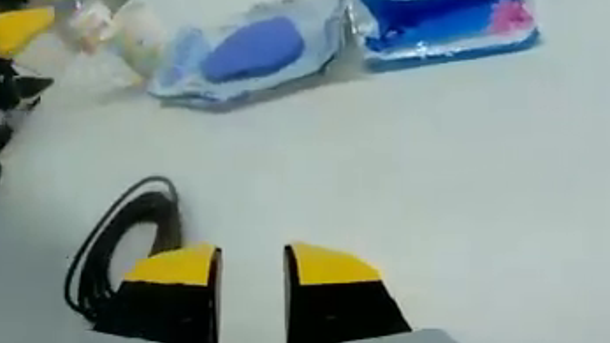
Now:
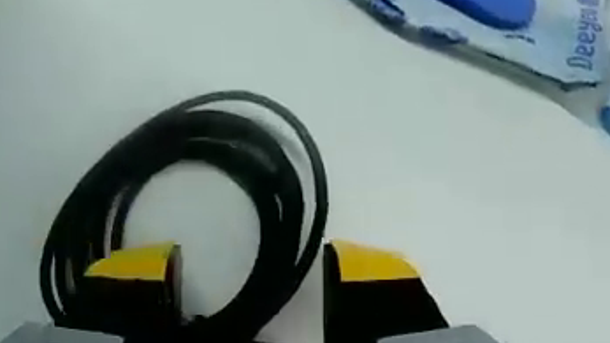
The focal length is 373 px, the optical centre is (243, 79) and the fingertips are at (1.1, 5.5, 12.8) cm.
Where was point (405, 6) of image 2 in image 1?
[220, 94]
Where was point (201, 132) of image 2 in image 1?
[134, 206]
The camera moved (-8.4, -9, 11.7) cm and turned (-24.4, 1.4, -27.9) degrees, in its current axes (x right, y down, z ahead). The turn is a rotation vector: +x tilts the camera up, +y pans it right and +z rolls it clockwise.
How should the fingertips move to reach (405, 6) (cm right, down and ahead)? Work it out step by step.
Same point in image 1: (220, 94)
Lens distortion: too large to triangulate
Depth by eye ≈ 18.2 cm
Right of the camera ≈ 8.6 cm
Down from the camera ≈ -3.9 cm
Offset = (right, down, depth) − fingertips = (8.6, -3.9, 18.2) − (1.1, 5.5, 12.8) = (7.5, -9.4, 5.4) cm
Between the fingers? no
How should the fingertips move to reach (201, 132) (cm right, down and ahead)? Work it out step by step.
Same point in image 1: (134, 206)
Lens distortion: noticeable, but triangulation still works here
Corrected for the turn = (134, 206) rotated by (24.4, -1.4, 27.9) degrees = (118, -18)
Disparity in y = -18 − 132 = -150 px
Pixels from centre = -18 − 79 = -97 px
Depth = (focal length × move down − pixels from centre × move ahead) / disparity = (373 × (-9) − (-97) × 11.7) / (-150) = (-3357 − (-1134.9)) / (-150) = -2222.1 / (-150) = 14.8 cm
Right of the camera = (x − centre x) × depth / focal length = (201 − 243) × 14.8 / 373 = -1.7 cm
Down from the camera = (y − centre y) × depth / focal length = (132 − 79) × 14.8 / 373 = 2.1 cm
Offset = (right, down, depth) − fingertips = (-1.7, 2.1, 14.8) − (1.1, 5.5, 12.8) = (-2.8, -3.4, 2.0) cm
Between the fingers? no
